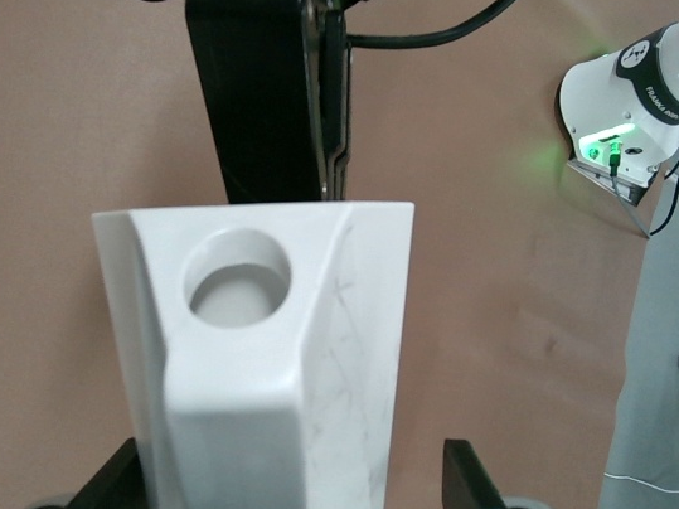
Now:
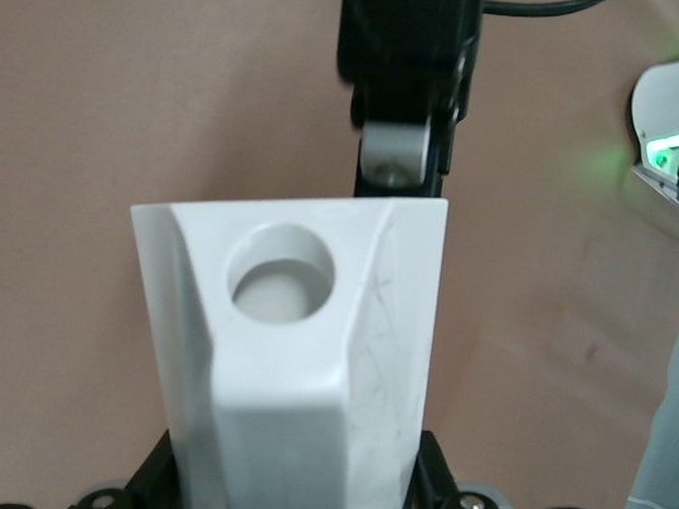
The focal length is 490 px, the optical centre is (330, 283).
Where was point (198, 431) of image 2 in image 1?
moved
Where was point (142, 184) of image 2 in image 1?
[76, 233]
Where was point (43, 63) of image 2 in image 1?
out of view
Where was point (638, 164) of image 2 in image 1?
[572, 158]
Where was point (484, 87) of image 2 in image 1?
[415, 99]
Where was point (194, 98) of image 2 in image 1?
[122, 140]
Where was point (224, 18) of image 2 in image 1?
[145, 56]
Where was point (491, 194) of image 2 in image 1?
[435, 203]
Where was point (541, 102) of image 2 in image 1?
[472, 108]
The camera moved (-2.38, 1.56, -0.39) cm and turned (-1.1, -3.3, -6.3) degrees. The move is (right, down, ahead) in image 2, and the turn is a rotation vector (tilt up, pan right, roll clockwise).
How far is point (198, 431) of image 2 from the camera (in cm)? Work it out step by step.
Same point in image 1: it moved, so can't triangulate
Depth ~ 12.8 cm
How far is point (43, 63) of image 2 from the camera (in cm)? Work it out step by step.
Same point in image 1: out of view, so can't triangulate
Depth ~ 46.0 cm
